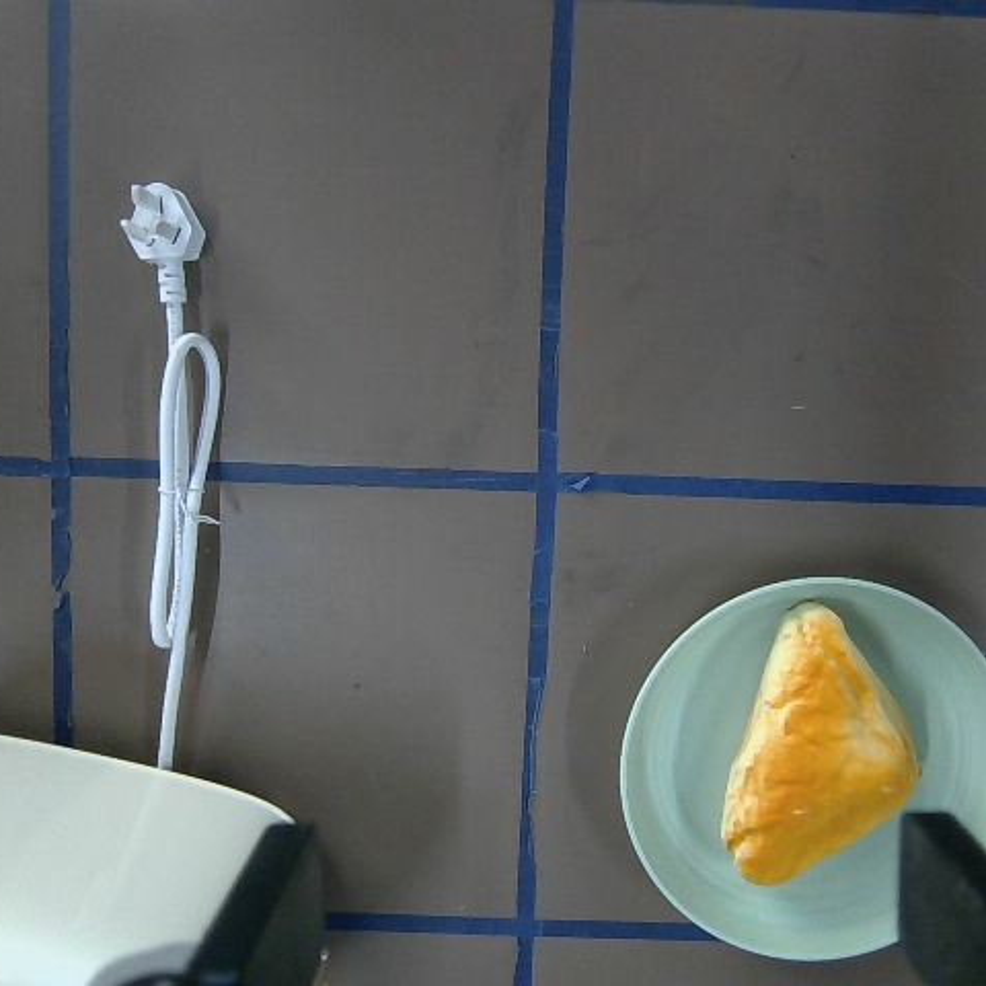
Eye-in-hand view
How should the gripper move sideways to get away from the plug at (165, 231): to the left or to the right?

right

Would moving the plate at (837, 913) left or right bring it to the horizontal centre of the image?

left

As seen in the frame, should the plug at (165, 231) be carried up or down to reach the plate at (837, 913)?

down

